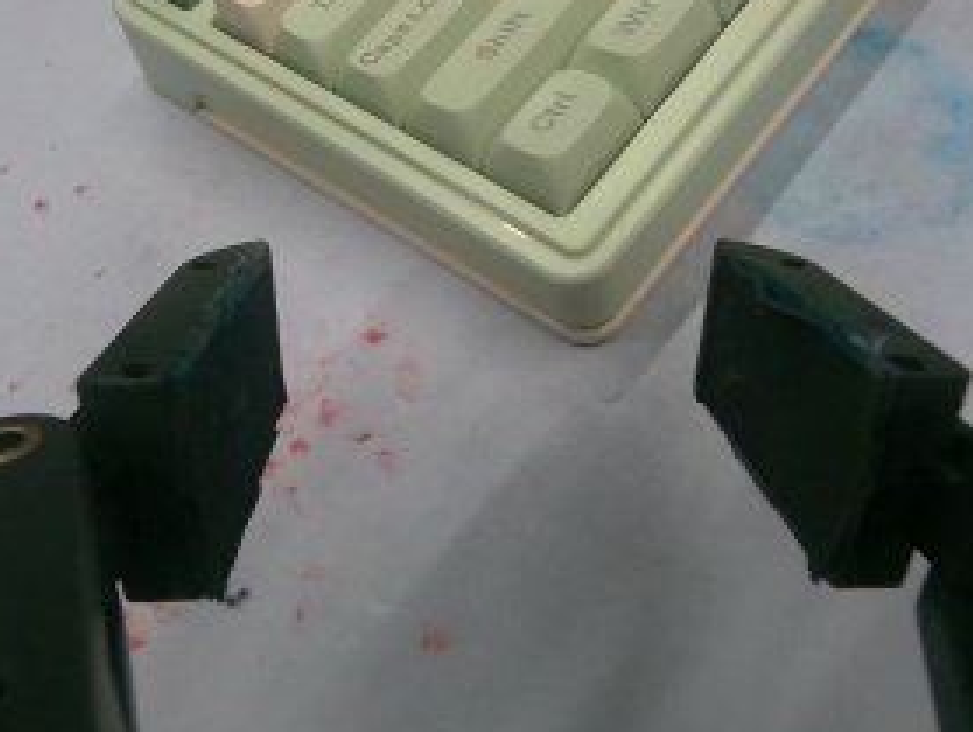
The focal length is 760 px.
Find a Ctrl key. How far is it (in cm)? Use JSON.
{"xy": [579, 120], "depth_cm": 12.2}
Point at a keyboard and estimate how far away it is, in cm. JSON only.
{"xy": [526, 85], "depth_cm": 13.1}
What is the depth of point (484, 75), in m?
0.13
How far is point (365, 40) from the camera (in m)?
0.14
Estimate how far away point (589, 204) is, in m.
0.12
